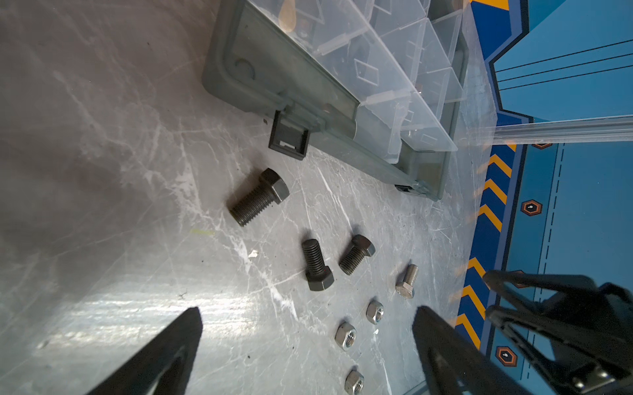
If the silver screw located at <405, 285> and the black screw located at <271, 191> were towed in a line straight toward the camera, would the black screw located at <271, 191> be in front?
Yes.
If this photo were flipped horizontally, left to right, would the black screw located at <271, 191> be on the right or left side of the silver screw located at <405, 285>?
Right.
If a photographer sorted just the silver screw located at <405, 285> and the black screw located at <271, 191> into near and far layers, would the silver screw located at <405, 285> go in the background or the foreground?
The background.
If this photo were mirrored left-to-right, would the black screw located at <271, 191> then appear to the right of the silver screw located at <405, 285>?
Yes.
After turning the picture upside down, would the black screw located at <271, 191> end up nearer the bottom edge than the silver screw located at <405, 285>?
Yes.
